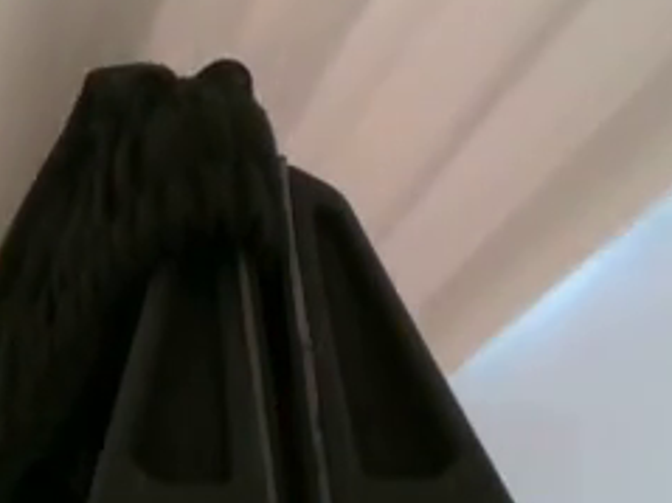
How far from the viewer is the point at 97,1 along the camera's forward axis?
926 millimetres

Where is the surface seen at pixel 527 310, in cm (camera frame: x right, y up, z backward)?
(24.7, -7.8, -127.5)

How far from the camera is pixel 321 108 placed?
1029 millimetres

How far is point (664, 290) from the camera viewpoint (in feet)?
3.550

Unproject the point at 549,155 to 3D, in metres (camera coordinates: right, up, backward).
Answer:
(0.235, 0.108, -1.087)

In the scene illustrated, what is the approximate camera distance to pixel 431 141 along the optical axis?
1.069 meters

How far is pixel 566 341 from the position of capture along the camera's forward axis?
1.214m

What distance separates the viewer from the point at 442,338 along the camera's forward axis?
53.70 inches

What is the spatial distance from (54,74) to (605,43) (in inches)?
23.00

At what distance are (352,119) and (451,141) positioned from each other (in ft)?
0.380

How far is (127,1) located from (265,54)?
0.504 ft

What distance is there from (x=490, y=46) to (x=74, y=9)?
0.430m

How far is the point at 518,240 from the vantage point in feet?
3.942

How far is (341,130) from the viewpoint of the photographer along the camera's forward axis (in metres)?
1.058

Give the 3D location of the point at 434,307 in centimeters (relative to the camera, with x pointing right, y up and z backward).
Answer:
(13.2, -7.9, -132.8)

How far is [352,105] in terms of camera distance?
1025 mm
